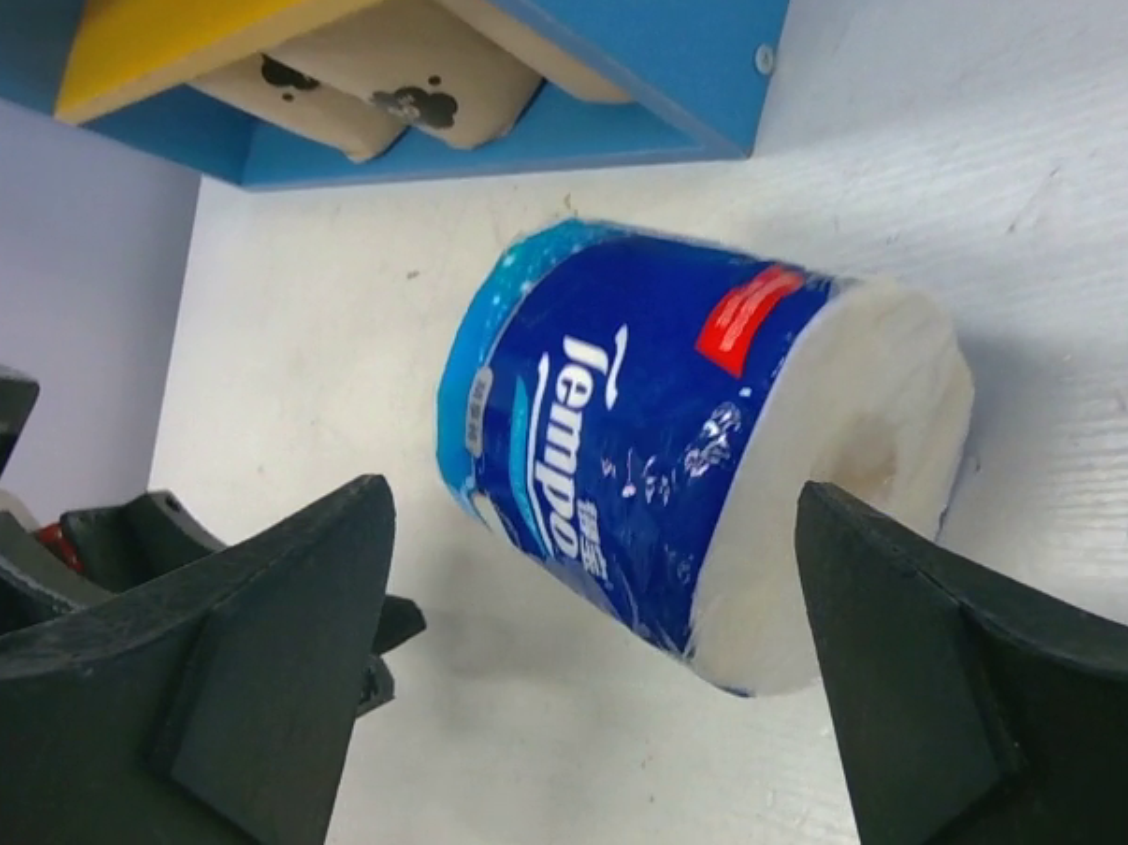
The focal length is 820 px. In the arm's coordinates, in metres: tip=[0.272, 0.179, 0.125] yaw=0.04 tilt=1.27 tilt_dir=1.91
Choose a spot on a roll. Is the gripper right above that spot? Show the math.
Roll: at (683, 376)
Spot straight below the gripper: (662, 504)
Offset right in the picture ≈ 0.004 m
Offset up in the picture ≈ 0.027 m
Picture right, in the arm's axes = (cos(yaw), sin(yaw)) = (cos(0.04), sin(0.04)) = (0.999, 0.040)
Picture up, in the arm's axes = (-sin(yaw), cos(yaw)) = (-0.040, 0.999)
Move = offset right · picture right + offset up · picture up = 0.004 · (0.999, 0.040) + 0.027 · (-0.040, 0.999) = (0.003, 0.027) m
Goal = tip + move = (0.272, 0.179) + (0.003, 0.027) = (0.275, 0.206) m
Length of the move = √(0.003² + 0.027²) = 0.027 m
Lined up (within 0.02 m)? 0.027 ≥ 0.02, so no
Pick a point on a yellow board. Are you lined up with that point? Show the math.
Yellow board: at (193, 8)
Spot straight below the gripper: (662, 504)
Offset right in the picture ≈ -0.229 m
Offset up in the picture ≈ 0.235 m
Picture right, in the arm's axes = (cos(yaw), sin(yaw)) = (cos(0.04), sin(0.04)) = (0.999, 0.040)
Picture up, in the arm's axes = (-sin(yaw), cos(yaw)) = (-0.040, 0.999)
Move = offset right · picture right + offset up · picture up = -0.229 · (0.999, 0.040) + 0.235 · (-0.040, 0.999) = (-0.238, 0.226) m
Goal = tip + move = (0.272, 0.179) + (-0.238, 0.226) = (0.034, 0.405) m
Length of the move = √((-0.238)² + 0.226²) = 0.328 m
Lined up (within 0.02 m)? 0.328 ≥ 0.02, so no
